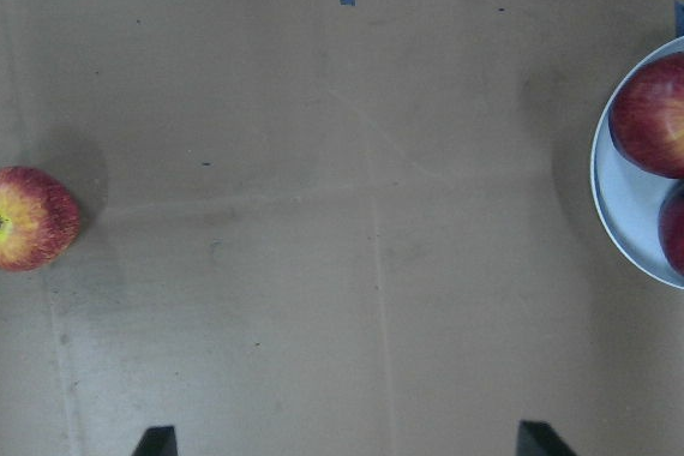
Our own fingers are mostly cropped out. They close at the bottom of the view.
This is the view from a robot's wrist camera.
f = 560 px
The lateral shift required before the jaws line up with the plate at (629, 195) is 0.221 m right.
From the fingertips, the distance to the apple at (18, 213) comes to 0.286 m.
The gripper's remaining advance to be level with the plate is 0.249 m.
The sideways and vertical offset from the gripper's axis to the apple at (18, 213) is 0.196 m left and 0.053 m up.
